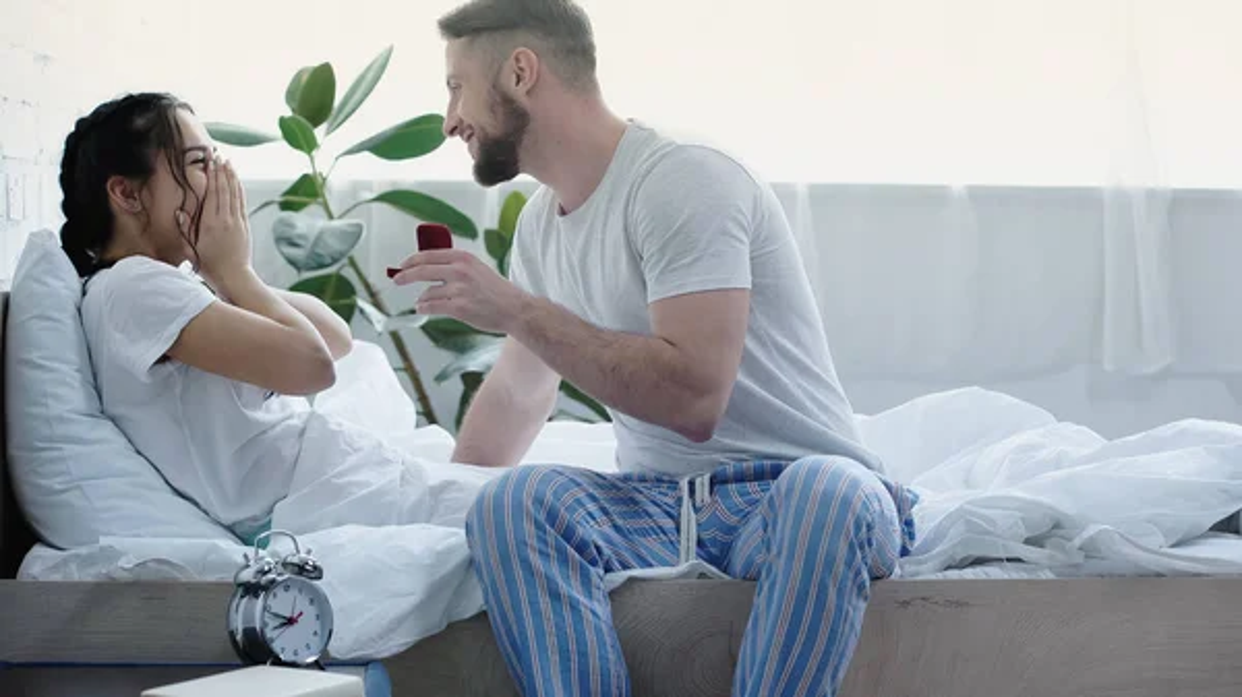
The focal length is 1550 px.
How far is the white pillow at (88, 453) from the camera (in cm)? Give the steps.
Edges: (36, 231), (218, 539)
True size: about 43.2 cm
Apparent size = sqrt((218 - 36)^2 + (539 - 231)^2) = 358 px
Distance = focal length * true size / apparent size = 1550 * 43.2 / 358 = 187.0 cm
